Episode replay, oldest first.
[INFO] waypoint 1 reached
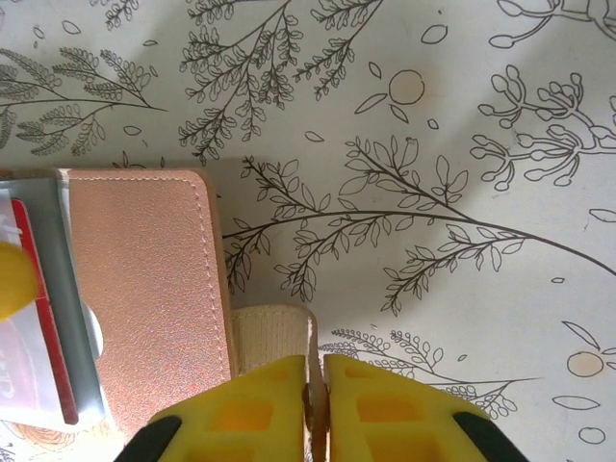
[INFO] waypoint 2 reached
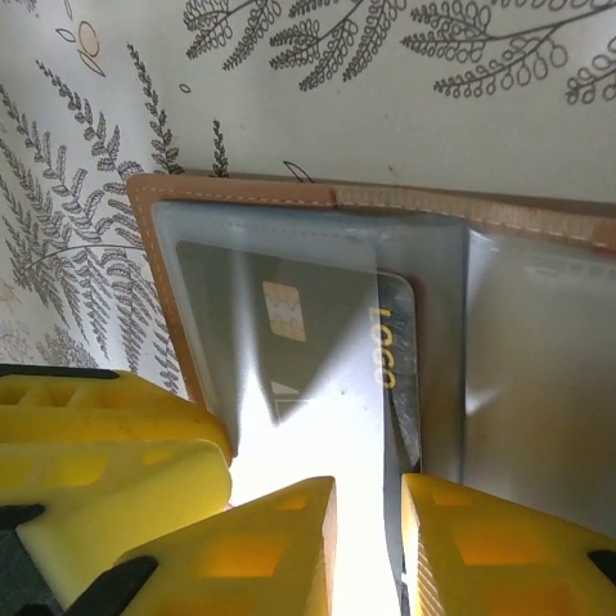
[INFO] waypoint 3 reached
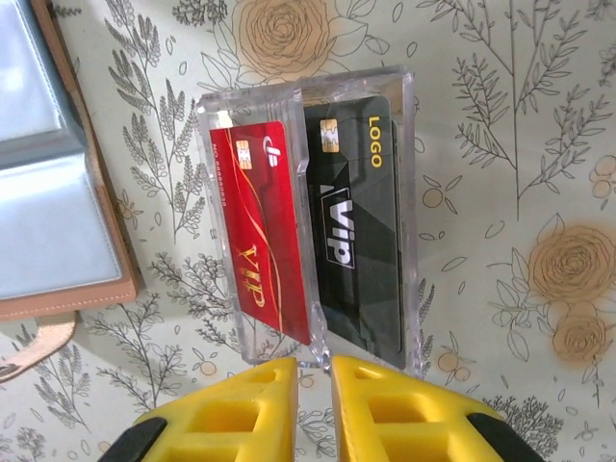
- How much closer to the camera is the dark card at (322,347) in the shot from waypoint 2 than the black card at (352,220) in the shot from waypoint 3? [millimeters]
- 38 mm
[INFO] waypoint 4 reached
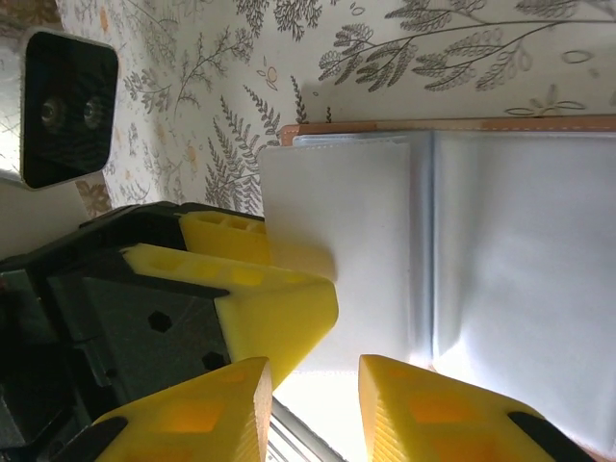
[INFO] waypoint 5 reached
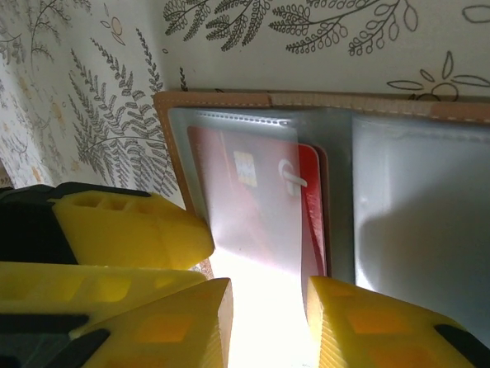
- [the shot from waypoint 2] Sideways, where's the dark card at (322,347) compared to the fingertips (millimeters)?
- Left by 9 mm
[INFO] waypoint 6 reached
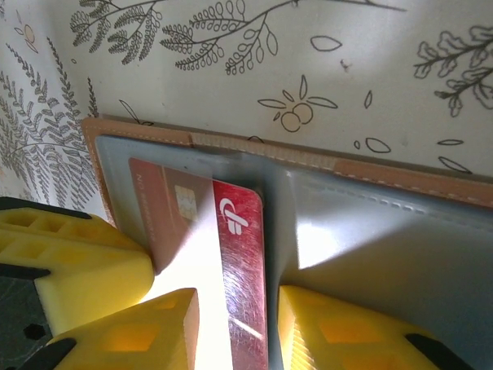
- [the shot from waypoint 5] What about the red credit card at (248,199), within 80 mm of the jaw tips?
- Yep
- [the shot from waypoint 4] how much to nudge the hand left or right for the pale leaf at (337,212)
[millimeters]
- Right by 8 mm
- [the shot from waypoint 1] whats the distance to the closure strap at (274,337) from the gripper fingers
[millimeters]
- 32 mm
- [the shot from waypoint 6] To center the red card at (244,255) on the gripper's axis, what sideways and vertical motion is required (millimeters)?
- Right by 2 mm, up by 14 mm
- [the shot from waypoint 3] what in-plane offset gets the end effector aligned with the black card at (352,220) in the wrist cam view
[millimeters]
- Right by 13 mm, up by 20 mm
